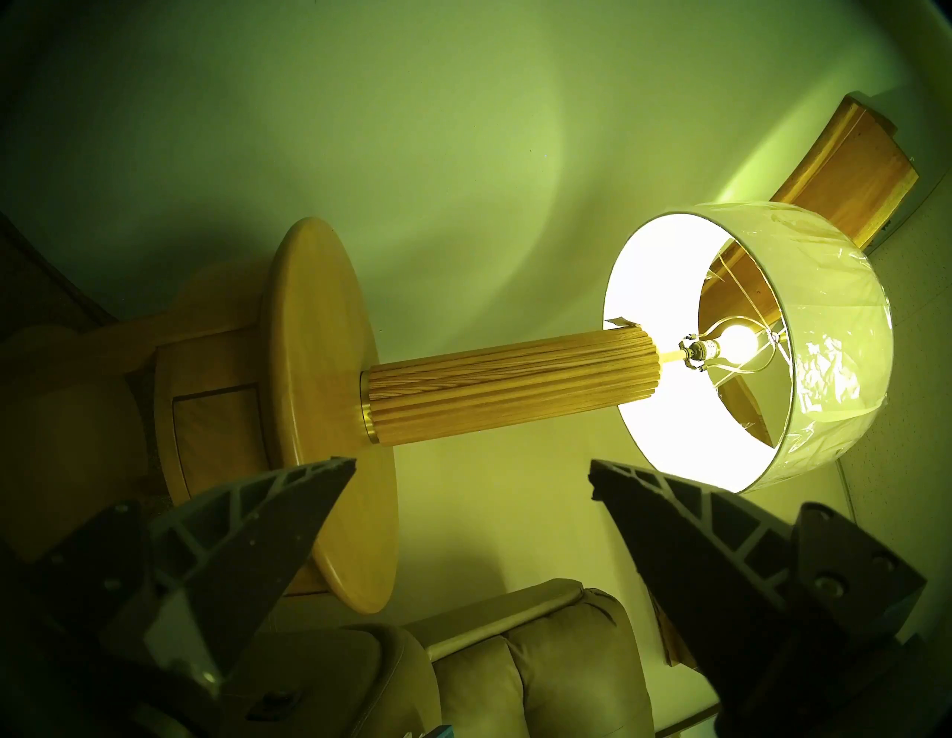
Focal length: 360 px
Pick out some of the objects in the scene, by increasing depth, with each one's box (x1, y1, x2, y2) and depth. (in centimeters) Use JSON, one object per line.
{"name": "table lamp", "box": [360, 202, 892, 492], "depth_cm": 49.3}
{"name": "brown leather recliner", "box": [222, 580, 654, 738], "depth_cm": 65.0}

